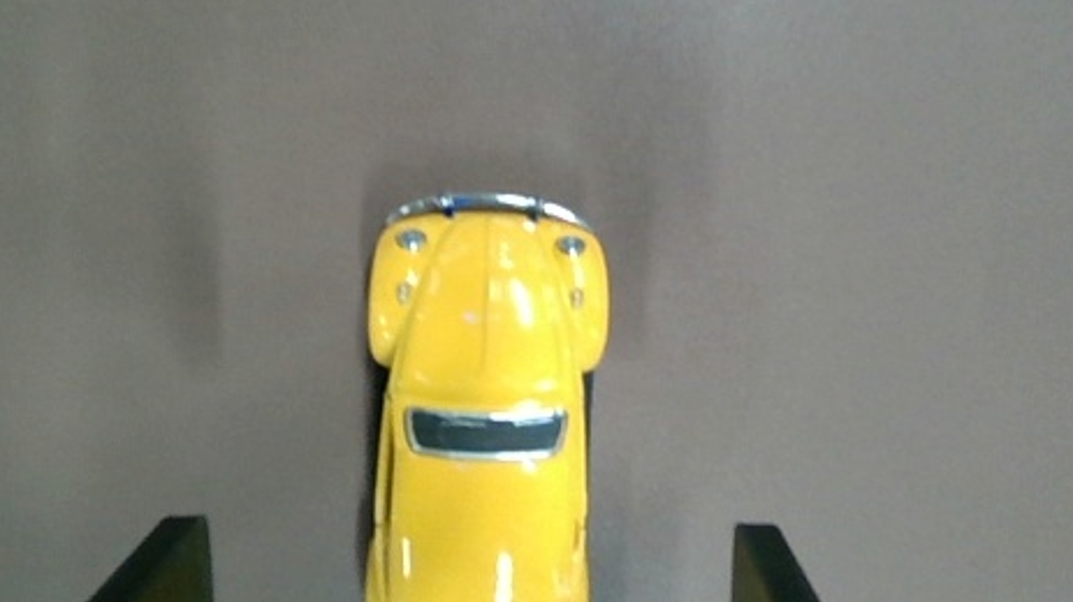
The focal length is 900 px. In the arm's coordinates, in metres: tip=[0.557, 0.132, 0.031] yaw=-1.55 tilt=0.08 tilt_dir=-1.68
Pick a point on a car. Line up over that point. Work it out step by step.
Car: at (480, 457)
Spot straight below the gripper: (479, 542)
Error right in the image ~ 0.000 m
Error up in the image ~ 0.016 m
Image right, in the arm's axes = (cos(yaw), sin(yaw)) = (cos(-1.55), sin(-1.55)) = (0.021, -1.000)
Image up, in the arm's axes = (-sin(yaw), cos(yaw)) = (1.000, 0.021)
Move = error right * image right + error up * image up = 0.000 * (0.021, -1.000) + 0.016 * (1.000, 0.021) = (0.016, 0.000) m
Goal = tip + move = (0.557, 0.132) + (0.016, 0.000) = (0.573, 0.132) m
Distance to move = sqrt(0.016**2 + 0.000**2) = 0.016 m
Lined up to begin with (within 0.02 m)? 0.016 < 0.02, so yes
